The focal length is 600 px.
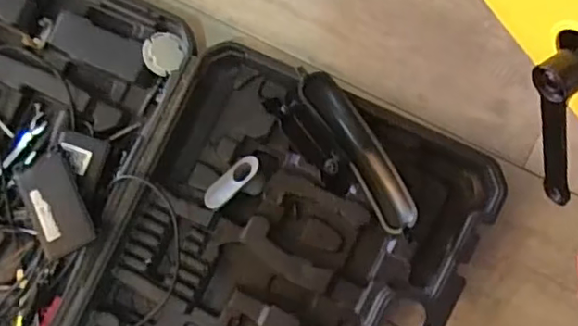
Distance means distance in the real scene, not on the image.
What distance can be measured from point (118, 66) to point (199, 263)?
0.228 m

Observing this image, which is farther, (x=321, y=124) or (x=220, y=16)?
(x=220, y=16)

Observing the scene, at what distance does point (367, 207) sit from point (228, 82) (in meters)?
0.192

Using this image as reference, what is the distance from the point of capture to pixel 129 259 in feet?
1.984

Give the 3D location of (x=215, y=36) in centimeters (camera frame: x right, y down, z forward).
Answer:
(-7.9, -13.6, 64.3)

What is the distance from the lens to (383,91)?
1.987 feet

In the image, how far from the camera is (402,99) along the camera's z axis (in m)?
0.611

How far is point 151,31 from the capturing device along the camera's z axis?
2.064 ft

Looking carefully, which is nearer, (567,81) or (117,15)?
(567,81)

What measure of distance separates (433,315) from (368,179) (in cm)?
13.8

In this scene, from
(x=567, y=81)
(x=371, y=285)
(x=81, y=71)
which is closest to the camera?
(x=567, y=81)

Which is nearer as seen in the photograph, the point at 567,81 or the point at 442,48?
the point at 567,81

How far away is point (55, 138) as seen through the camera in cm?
60.9

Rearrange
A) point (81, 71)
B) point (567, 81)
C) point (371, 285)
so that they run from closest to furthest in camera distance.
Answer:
1. point (567, 81)
2. point (371, 285)
3. point (81, 71)

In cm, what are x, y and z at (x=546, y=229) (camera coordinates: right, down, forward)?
(24.7, 6.4, 57.2)

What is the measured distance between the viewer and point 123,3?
2.116 ft

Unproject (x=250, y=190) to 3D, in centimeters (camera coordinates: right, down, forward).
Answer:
(-3.9, 2.8, 60.0)

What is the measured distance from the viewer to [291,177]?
595 millimetres

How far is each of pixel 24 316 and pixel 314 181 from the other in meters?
0.320

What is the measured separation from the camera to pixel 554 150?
0.371 meters

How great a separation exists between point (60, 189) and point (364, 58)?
1.087ft

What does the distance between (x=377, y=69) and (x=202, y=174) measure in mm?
209

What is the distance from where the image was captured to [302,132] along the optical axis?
0.589 meters
